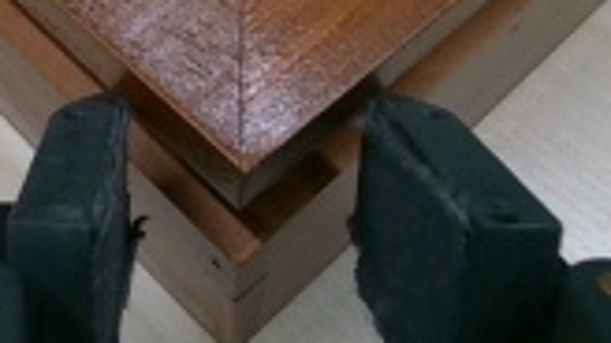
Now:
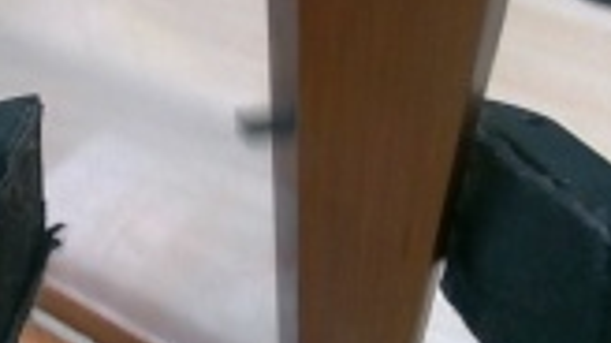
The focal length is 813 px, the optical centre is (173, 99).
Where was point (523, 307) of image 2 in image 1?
on the gripper
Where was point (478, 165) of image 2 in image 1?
on the gripper
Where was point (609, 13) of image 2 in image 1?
out of view
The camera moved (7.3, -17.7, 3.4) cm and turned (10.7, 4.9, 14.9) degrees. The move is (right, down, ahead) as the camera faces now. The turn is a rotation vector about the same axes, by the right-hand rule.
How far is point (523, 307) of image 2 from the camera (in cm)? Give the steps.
Match in image 1: it moves with the camera, so can't triangulate
Depth by eye ≈ 7.8 cm
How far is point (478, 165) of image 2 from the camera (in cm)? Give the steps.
Match in image 1: it moves with the camera, so can't triangulate
Depth by eye ≈ 8.4 cm
